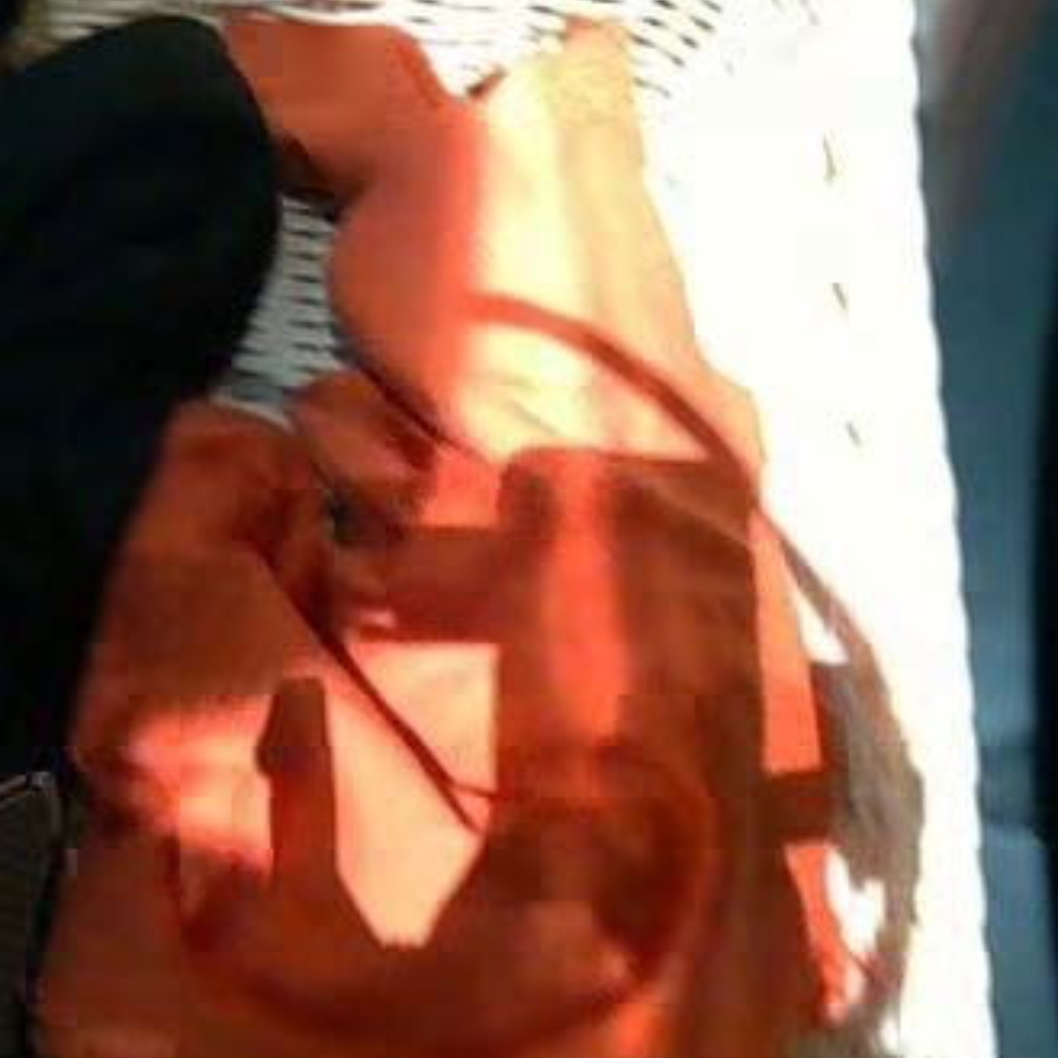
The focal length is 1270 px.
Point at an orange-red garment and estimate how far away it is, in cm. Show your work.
Location: (448, 693)
Opposite edges: (107, 601), (792, 618)
Size in pixels = sqrt((792 - 107)^2 + (618 - 601)^2) = 685 px
True size ≈ 13.0 cm
Distance = focal length * true size / size in pixels = 1270 * 13.0 / 685 = 24.1 cm
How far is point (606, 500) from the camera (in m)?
0.237
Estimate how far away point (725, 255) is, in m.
0.241
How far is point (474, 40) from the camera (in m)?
0.239
